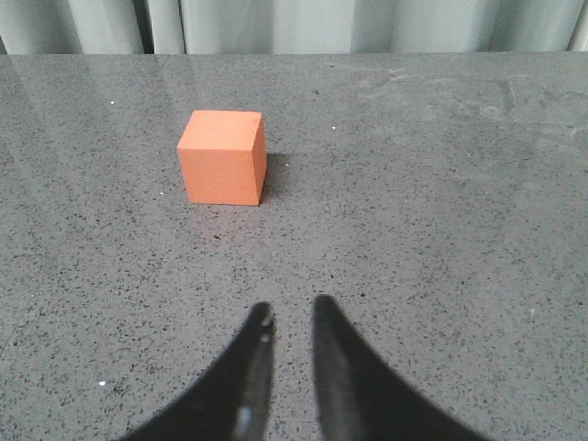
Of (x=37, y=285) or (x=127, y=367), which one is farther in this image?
(x=37, y=285)

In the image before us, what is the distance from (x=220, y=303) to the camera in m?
0.32

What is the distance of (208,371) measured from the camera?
8.1 centimetres

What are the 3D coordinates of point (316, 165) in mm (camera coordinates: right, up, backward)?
(25, 43, -437)

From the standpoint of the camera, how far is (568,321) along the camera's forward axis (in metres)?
0.30

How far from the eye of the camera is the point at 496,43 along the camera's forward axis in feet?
2.11

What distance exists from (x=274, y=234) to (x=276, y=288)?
0.06 meters

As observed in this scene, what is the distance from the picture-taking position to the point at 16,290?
0.33 metres

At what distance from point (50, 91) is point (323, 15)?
358mm

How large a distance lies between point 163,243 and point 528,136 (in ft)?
1.23

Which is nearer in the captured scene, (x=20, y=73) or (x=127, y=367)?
(x=127, y=367)

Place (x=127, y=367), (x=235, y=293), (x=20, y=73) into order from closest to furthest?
(x=127, y=367)
(x=235, y=293)
(x=20, y=73)

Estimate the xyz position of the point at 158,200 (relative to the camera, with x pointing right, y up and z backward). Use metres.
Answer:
(-0.117, 0.008, -0.402)

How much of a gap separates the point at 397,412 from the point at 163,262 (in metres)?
0.30

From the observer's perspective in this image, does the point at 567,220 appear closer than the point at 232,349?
No

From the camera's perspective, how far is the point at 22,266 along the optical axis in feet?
1.14

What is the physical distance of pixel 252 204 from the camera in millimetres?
394

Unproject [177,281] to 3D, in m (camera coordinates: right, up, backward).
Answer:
(-0.083, -0.053, -0.333)

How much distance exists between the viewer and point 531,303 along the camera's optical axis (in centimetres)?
31.4

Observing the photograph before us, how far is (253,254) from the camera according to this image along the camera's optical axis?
0.35 meters

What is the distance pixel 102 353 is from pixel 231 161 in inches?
6.52

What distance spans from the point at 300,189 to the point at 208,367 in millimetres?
332

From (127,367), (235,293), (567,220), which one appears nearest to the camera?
(127,367)
